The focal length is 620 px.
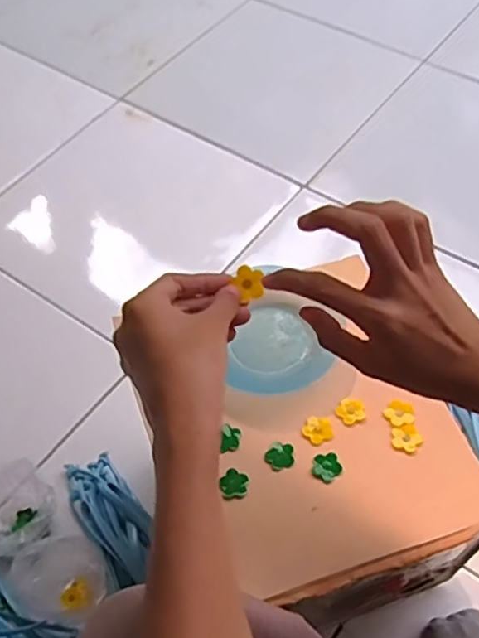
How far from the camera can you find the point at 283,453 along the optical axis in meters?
0.486

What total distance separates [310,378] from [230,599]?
0.264 meters

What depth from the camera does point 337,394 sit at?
514 millimetres

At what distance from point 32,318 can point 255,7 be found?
2.555 ft

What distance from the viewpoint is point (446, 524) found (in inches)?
17.48

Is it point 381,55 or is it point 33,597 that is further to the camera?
point 381,55

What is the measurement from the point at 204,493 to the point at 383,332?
135 mm

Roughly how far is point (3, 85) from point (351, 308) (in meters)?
1.035

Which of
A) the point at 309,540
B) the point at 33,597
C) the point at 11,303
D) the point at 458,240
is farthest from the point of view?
the point at 458,240

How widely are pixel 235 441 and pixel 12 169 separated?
759mm

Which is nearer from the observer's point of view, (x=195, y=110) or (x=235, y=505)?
(x=235, y=505)

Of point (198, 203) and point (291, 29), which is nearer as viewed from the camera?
point (198, 203)

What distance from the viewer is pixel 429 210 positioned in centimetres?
229.5

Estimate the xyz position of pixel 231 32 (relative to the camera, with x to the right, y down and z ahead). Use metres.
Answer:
(-0.015, -0.567, 1.302)

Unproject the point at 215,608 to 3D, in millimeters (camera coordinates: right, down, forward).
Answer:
(-11, 130, 268)

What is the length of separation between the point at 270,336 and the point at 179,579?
0.296 metres

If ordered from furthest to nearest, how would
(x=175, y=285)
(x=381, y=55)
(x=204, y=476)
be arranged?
(x=381, y=55) → (x=175, y=285) → (x=204, y=476)

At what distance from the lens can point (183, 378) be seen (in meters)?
0.316

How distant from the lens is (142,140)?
3.494 ft

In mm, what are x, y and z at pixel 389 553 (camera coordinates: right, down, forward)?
(109, 169, 434)

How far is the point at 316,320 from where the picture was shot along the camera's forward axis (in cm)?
38.0

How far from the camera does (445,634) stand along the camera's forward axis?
59.2 centimetres

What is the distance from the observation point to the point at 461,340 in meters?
0.357
